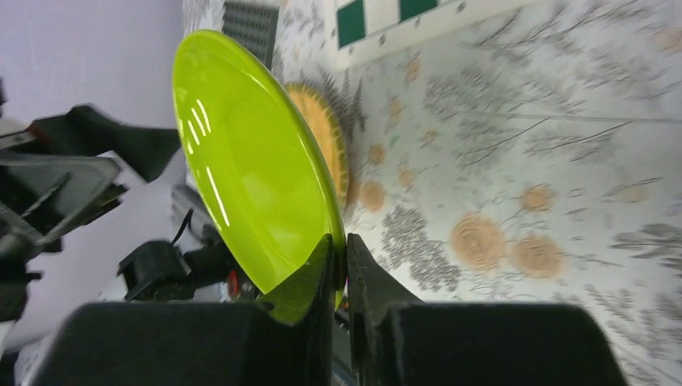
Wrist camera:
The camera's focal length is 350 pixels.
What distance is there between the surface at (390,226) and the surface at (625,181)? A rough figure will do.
roughly 17 cm

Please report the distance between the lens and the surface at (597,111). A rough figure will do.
roughly 19 cm

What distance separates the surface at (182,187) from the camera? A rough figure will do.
roughly 75 cm

